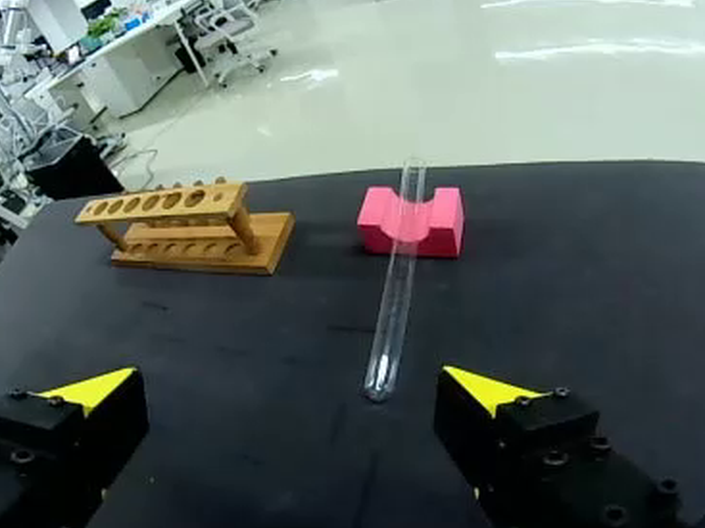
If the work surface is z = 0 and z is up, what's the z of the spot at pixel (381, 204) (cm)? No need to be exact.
4
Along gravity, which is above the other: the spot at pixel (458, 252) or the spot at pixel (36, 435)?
spot at pixel (36, 435)
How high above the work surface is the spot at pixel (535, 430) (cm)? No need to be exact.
18
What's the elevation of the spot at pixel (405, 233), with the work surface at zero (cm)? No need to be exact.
2
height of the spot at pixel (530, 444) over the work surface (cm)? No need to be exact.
18
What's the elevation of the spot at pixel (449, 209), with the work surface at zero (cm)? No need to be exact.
4
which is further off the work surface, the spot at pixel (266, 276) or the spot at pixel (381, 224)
spot at pixel (381, 224)
